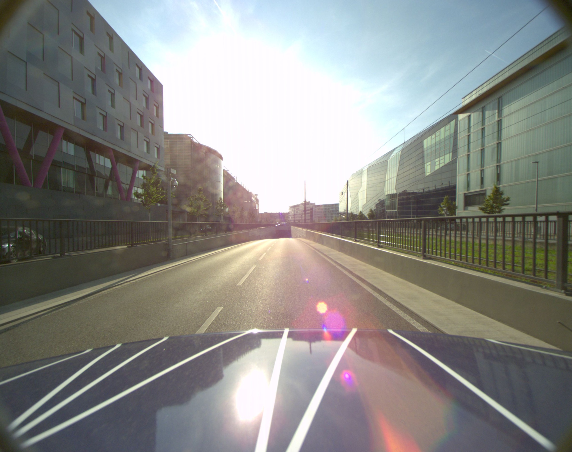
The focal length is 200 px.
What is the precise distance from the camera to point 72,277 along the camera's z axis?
5.49 metres

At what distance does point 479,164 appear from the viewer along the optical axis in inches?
1405

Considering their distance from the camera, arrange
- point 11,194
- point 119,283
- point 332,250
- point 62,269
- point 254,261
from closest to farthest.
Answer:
1. point 62,269
2. point 119,283
3. point 254,261
4. point 332,250
5. point 11,194

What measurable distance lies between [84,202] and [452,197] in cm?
6043

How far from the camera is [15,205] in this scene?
56.7ft

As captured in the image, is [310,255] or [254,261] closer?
[254,261]

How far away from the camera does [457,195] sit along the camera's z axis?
132ft

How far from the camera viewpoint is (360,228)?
29.8 ft

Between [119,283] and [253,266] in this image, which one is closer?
[119,283]

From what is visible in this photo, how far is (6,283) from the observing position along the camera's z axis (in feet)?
13.8

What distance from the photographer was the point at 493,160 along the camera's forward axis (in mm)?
33228

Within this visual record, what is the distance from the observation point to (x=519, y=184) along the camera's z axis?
2973 centimetres

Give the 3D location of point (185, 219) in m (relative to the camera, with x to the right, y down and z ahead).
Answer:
(-24.54, -2.21, 48.28)

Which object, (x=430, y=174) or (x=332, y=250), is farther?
(x=430, y=174)

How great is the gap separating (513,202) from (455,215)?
1041 centimetres

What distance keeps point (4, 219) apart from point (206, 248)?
58.0 ft

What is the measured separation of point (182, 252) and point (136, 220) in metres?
26.7

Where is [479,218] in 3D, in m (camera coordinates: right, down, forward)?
(34.21, -1.70, 35.65)

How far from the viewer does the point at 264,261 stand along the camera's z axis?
33.4 ft

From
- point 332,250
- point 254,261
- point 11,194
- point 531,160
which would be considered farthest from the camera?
point 531,160

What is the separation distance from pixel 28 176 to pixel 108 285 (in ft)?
74.1

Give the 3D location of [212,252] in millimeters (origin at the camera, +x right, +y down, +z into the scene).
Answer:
(-5356, 1759, 14456)

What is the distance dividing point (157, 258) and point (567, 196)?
4334 centimetres
